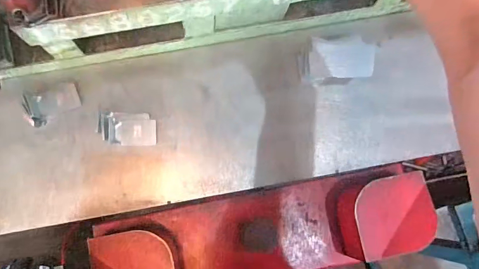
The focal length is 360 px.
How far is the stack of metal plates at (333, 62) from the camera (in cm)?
52.1
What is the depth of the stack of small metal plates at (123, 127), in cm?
51.4
